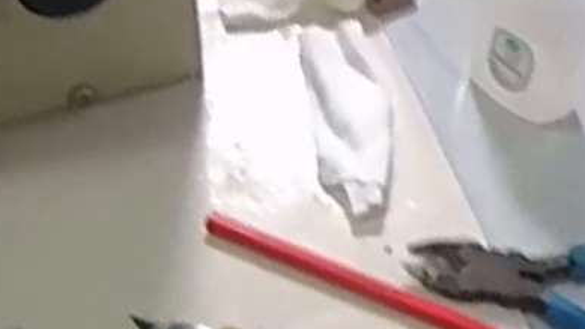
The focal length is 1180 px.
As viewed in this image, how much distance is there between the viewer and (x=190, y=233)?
38.4cm

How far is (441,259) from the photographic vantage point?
373 millimetres

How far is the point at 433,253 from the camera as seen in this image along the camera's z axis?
0.375 metres

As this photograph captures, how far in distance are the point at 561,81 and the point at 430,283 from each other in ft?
0.290

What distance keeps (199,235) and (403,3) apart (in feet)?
0.399

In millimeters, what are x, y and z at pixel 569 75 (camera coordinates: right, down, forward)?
(95, -30, 400)

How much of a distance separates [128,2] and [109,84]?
0.041m

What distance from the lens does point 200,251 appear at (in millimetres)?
380

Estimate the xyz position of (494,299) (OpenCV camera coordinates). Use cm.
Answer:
(6.2, 4.2, 36.4)

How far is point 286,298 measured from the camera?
372mm

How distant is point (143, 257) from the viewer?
1.239 feet

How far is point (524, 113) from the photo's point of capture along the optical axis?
405 millimetres

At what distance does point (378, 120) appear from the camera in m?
0.399

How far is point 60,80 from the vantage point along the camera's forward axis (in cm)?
39.8

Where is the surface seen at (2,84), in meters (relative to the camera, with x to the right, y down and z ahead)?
(-0.094, -0.026, 0.390)
